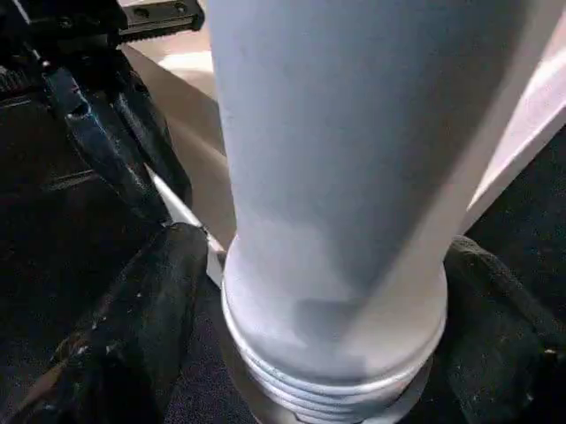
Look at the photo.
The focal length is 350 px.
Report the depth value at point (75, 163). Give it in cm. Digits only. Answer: 22.5
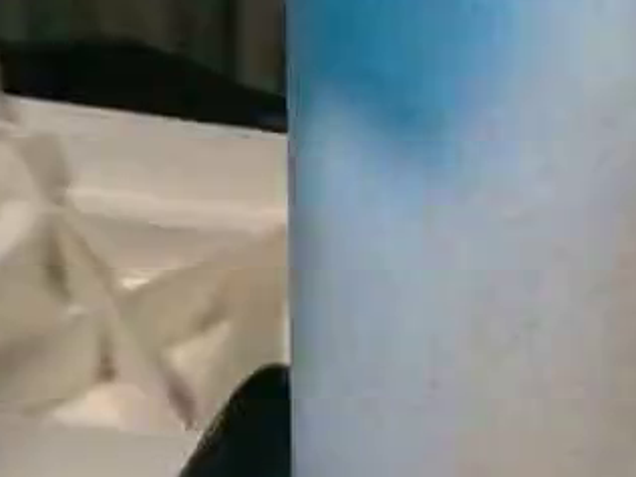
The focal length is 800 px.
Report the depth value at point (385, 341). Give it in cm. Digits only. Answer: 6.7
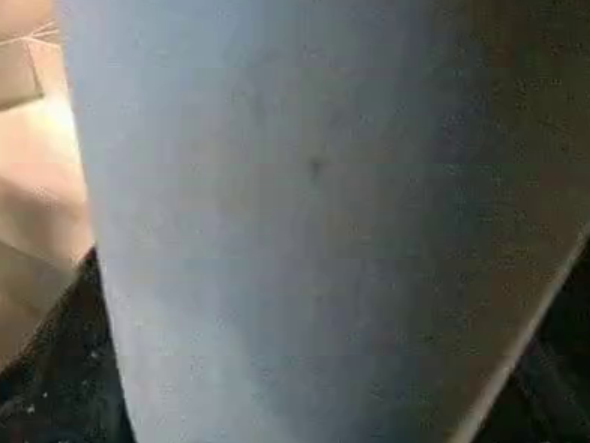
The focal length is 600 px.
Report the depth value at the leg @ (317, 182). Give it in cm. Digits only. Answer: 4.5
